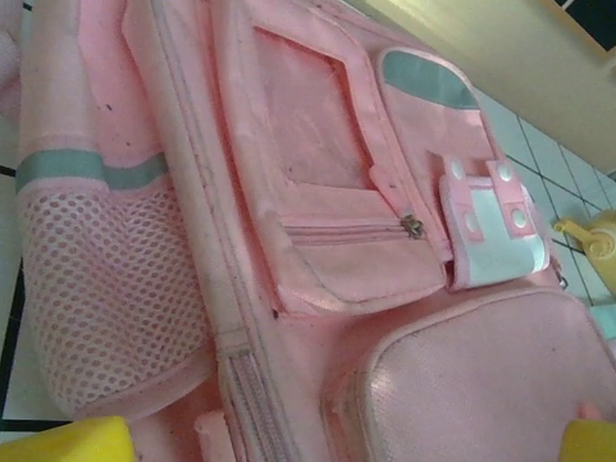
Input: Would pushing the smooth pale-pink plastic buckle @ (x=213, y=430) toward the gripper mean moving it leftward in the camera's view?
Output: no
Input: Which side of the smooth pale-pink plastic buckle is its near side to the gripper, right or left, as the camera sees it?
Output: right
